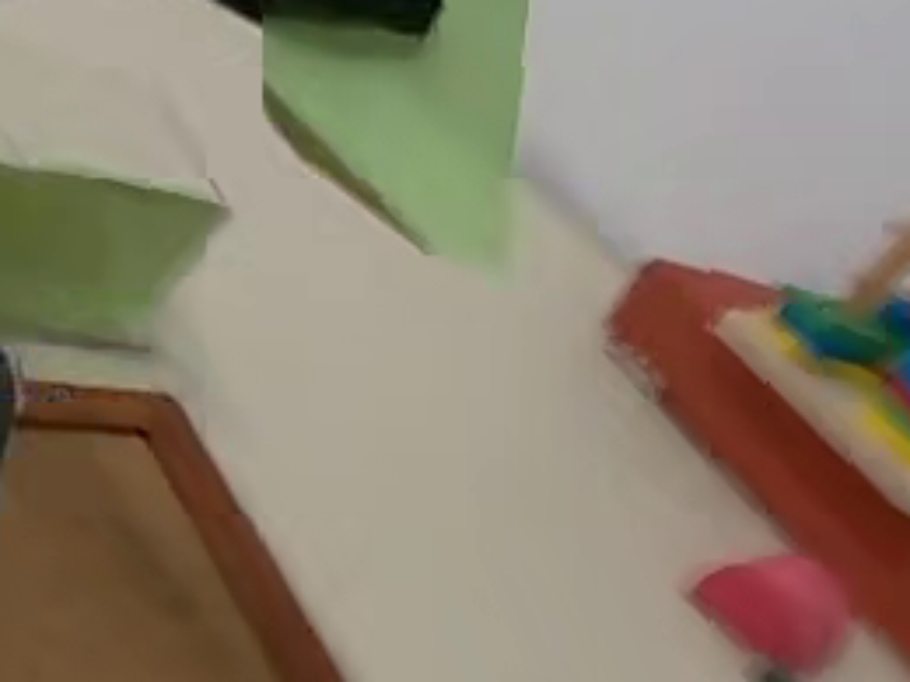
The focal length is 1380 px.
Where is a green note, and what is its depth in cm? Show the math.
Position in the image: (411, 120)
Edges: (263, 43), (521, 67)
Size in pixels = √((521 − 263)² + (67 − 43)²) = 259 px
Physical size ≈ 4.6 cm
Distance from the camera = focal length × physical size / size in pixels = 1380 × 4.6 / 259 = 24.5 cm
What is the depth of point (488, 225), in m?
0.239
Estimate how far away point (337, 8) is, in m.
0.240
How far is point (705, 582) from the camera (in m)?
0.505
